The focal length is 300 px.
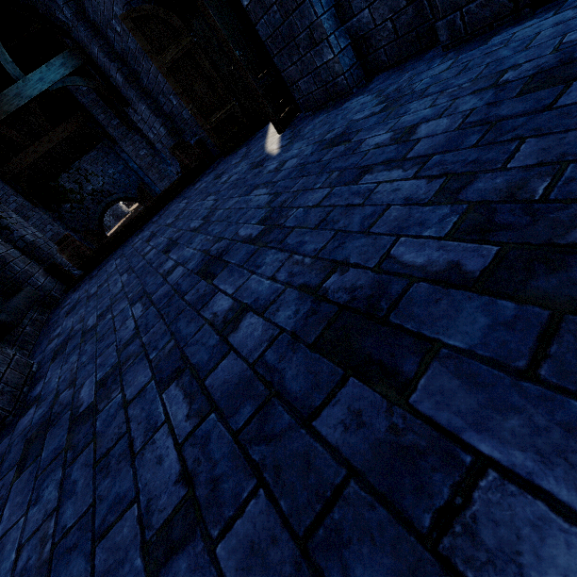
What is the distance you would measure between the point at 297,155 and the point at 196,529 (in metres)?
2.94

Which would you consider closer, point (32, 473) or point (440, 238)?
point (440, 238)

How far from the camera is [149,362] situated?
1.69 meters

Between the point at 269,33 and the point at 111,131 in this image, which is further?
the point at 111,131

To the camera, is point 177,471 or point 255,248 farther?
point 255,248

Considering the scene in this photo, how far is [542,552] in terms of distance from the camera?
18.3 inches

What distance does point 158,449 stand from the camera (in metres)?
1.14

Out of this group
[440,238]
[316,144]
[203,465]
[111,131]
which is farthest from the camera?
[111,131]

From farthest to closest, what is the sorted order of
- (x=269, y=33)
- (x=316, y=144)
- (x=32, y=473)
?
(x=269, y=33) → (x=316, y=144) → (x=32, y=473)

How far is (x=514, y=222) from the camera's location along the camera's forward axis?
91 centimetres

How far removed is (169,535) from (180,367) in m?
0.70

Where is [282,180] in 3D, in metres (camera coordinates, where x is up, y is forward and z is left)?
(0.96, 2.66, 0.05)

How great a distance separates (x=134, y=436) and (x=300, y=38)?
4041 mm

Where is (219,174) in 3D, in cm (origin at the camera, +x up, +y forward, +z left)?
(194, 510, 118)

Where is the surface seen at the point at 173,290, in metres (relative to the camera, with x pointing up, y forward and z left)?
(-0.02, 2.31, 0.88)

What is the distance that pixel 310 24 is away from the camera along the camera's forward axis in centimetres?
311

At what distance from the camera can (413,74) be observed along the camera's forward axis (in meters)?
2.59

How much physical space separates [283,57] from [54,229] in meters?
13.2

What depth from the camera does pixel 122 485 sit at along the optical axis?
44.1 inches

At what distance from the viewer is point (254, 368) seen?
1.14 meters

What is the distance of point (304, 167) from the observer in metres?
2.56

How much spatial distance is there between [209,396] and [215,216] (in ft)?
7.80

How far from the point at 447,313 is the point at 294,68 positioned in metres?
4.00
